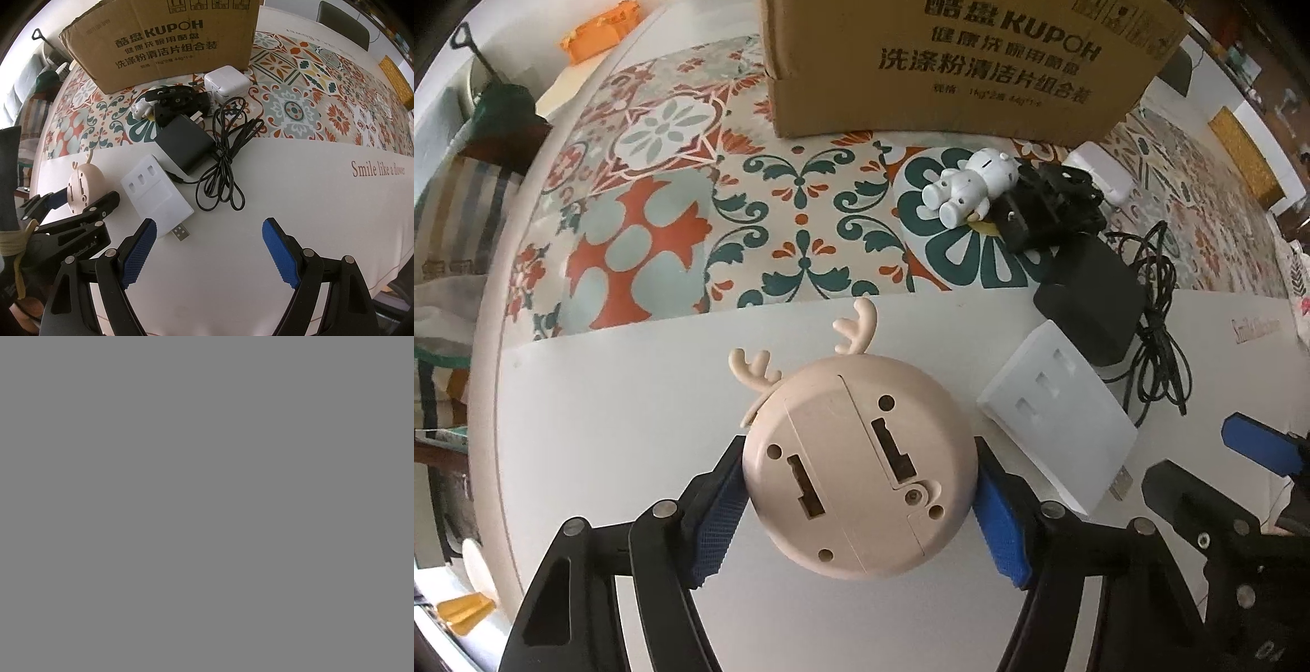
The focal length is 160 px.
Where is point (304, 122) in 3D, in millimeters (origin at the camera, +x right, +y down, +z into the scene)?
(125, -73, 175)

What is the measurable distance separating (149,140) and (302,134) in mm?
190

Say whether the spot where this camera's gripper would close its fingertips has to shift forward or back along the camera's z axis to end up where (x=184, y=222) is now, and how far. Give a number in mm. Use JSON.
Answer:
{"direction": "forward", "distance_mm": 27}

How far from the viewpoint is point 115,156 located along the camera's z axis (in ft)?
0.576

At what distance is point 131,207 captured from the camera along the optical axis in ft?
0.531

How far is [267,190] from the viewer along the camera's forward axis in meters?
0.160

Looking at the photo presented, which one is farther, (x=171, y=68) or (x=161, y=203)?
(x=171, y=68)

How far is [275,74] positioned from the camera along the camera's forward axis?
193mm

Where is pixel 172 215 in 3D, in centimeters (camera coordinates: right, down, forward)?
(-3.4, 3.5, 14.2)

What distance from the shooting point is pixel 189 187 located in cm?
16.4

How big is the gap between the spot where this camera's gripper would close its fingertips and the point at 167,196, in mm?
47

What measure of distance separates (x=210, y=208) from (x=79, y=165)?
201 mm

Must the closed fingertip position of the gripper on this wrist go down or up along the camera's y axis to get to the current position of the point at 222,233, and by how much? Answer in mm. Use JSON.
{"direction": "down", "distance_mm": 19}

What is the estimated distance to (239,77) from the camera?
0.159 meters

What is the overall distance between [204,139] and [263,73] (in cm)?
16.0

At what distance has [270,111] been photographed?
17.9cm

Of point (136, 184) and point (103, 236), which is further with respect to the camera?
point (136, 184)

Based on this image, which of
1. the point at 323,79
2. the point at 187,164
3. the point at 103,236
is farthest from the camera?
the point at 323,79

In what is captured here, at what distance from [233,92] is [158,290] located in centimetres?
24.2

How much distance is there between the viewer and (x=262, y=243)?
0.490ft

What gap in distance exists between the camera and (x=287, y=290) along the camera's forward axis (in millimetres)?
135

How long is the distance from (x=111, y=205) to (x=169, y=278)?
0.099m

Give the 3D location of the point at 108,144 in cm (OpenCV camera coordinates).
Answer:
(-13.6, -4.5, 18.0)

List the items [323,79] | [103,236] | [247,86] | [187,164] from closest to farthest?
[103,236], [187,164], [247,86], [323,79]

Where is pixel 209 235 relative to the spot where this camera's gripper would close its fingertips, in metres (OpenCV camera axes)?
(-0.001, 0.021, 0.024)

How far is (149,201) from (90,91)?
0.263 metres
